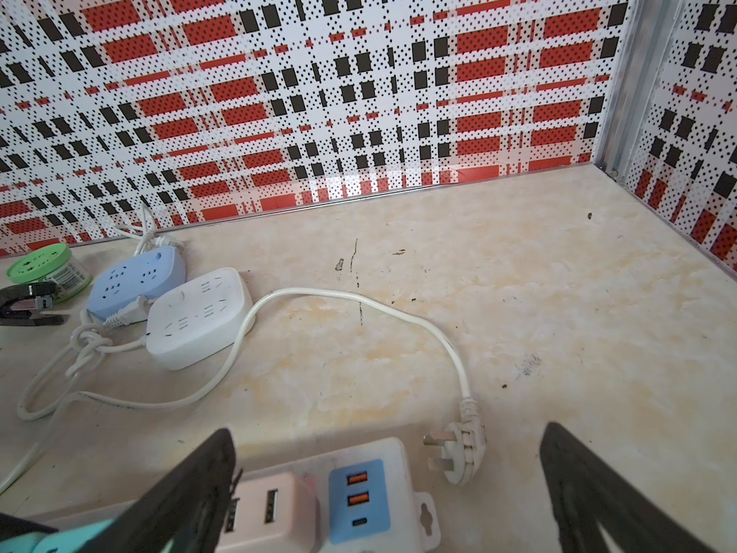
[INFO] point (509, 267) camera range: 12.9 in
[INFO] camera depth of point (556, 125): 18.2 in
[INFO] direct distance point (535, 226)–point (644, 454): 9.6 in
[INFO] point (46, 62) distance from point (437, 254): 23.3 in
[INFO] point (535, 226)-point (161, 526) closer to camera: point (161, 526)
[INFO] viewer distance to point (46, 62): 17.6 in
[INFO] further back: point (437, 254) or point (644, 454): point (437, 254)
